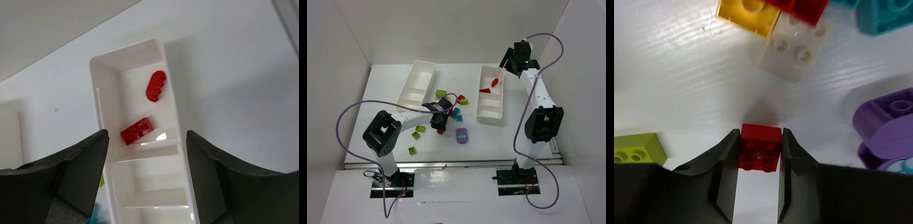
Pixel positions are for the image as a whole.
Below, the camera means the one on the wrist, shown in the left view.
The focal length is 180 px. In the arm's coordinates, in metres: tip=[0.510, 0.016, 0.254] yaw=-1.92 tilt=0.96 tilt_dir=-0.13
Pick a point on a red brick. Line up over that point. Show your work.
Red brick: pixel (137, 130)
Where the gripper would land: (178, 127)
Gap right in the image: about -0.096 m
Gap up in the image: about -0.008 m
Image right, in the arm's axes = (cos(yaw), sin(yaw)) = (cos(-1.92), sin(-1.92)) = (-0.342, -0.940)
Image up, in the arm's axes = (-sin(yaw), cos(yaw)) = (0.940, -0.342)
Move = gap right * image right + gap up * image up = -0.096 * (-0.342, -0.940) + (-0.008) * (0.940, -0.342) = (0.025, 0.093) m
Target = tip + move = (0.510, 0.016) + (0.025, 0.093) = (0.535, 0.109) m
Distance to move = sqrt(0.025^2 + 0.093^2) = 0.096 m
Already lined up (within 0.02 m)? 0.096 >= 0.02, so no
